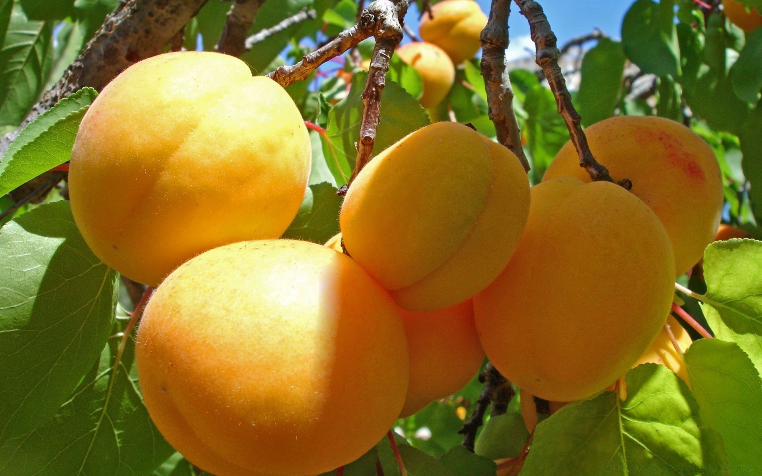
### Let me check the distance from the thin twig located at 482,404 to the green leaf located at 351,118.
I get 0.100 m.

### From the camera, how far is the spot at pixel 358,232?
Close to 0.176 m.

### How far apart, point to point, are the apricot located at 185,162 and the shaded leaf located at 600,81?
Straight line: 0.233 m.

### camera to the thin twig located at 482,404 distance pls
Depth: 0.264 m.

